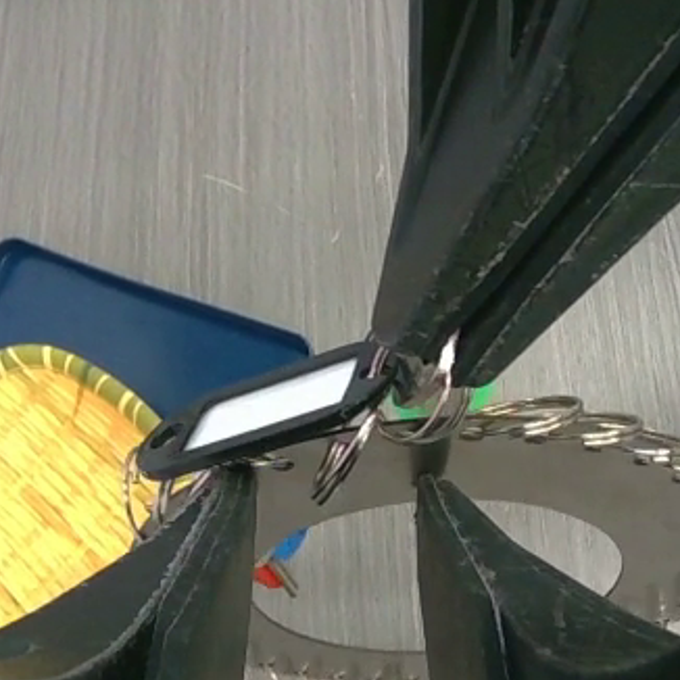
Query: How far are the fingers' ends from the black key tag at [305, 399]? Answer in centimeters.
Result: roughly 2.7 centimeters
